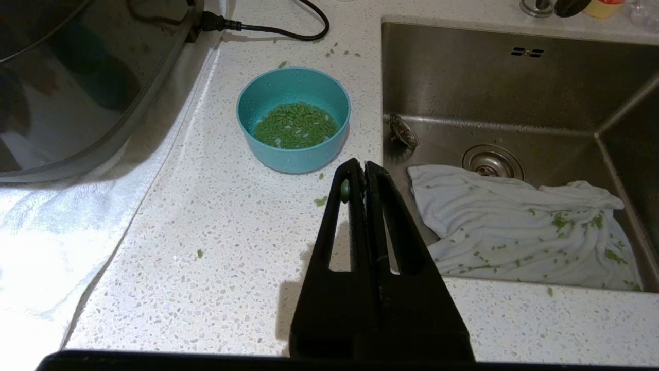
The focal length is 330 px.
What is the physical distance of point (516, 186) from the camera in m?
0.531

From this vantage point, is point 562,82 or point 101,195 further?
point 562,82

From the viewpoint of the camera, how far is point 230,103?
1.204ft

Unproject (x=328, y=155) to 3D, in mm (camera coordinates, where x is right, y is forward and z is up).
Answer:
(-3, 302, 28)

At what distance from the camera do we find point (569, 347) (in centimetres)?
24.7

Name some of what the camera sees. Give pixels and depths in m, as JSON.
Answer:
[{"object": "crumpled white towel", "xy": [520, 226], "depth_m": 0.497}, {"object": "steel sink", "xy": [495, 78], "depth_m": 0.533}]

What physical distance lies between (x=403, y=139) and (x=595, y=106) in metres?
0.333

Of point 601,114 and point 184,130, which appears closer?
point 184,130

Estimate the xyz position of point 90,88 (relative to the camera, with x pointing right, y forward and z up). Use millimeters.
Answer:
(-168, 228, 68)

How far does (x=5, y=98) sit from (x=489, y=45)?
54.8cm

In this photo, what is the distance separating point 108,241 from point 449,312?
1.001ft

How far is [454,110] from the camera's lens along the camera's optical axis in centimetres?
58.7

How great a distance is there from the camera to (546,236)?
49.4 centimetres

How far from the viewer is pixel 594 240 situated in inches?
19.65

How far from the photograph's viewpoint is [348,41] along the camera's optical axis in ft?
1.414

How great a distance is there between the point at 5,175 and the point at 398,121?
521 mm

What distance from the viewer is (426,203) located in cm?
51.9

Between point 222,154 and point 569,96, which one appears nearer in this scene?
point 222,154
